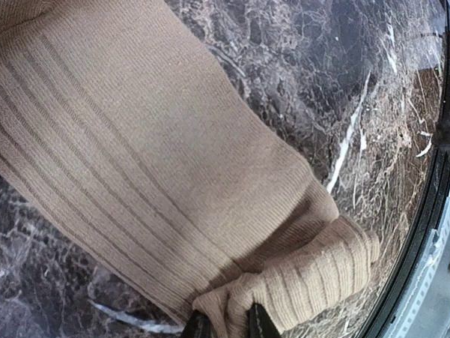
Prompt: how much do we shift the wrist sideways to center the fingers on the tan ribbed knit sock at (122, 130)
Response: Roughly 3.5 cm left for the tan ribbed knit sock at (122, 130).

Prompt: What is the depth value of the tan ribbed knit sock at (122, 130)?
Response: Depth: 7.8 cm.

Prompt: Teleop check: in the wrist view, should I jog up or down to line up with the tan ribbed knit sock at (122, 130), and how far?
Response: Offset is 7.0 cm up.

